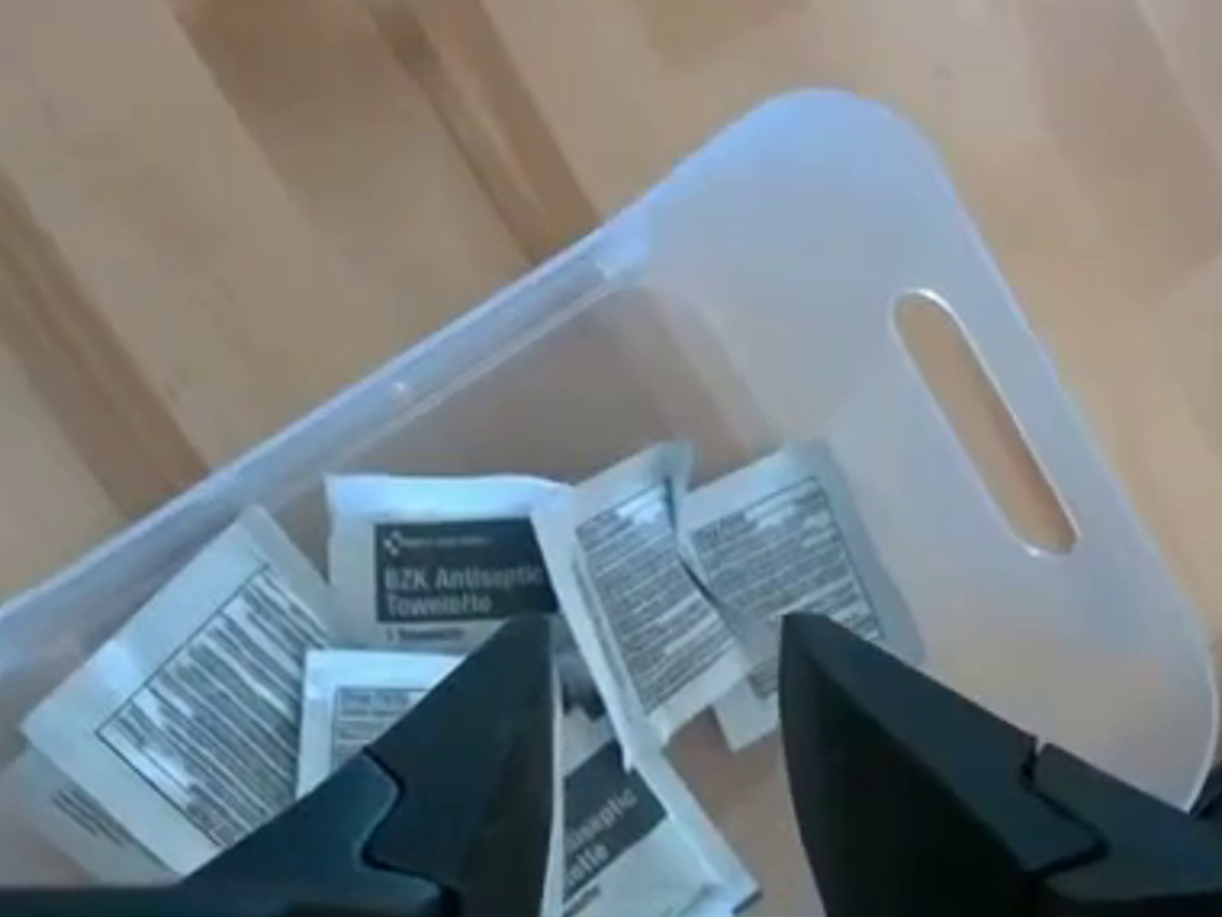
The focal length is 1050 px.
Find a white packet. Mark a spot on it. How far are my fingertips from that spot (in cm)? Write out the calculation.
Where the fingertips would meet: at (692, 672), depth ≈ 10.9 cm
White packet: at (168, 725), depth ≈ 18.6 cm
Ahead = object depth − fingertip depth = 18.6 − 10.9 = 7.7 cm
Right of the fingertips ≈ -8.6 cm
Down from the fingertips ≈ 2.3 cm
Straight-line distance = √(ahead² + right² + down²) = √(7.7² + (-8.6)² + 2.3²) = 11.8 cm
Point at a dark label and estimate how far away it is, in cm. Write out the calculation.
Location: (455, 567)
Opposite edges: (462, 523), (467, 620)
Apparent size = √((467 − 462)² + (620 − 523)²) = 97 px
True size ≈ 1.9 cm
Distance from the camera = focal length × true size / apparent size = 1050 × 1.9 / 97 = 20.6 cm
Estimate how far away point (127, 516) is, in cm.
20.8
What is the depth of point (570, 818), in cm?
20.4
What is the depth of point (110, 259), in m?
0.21
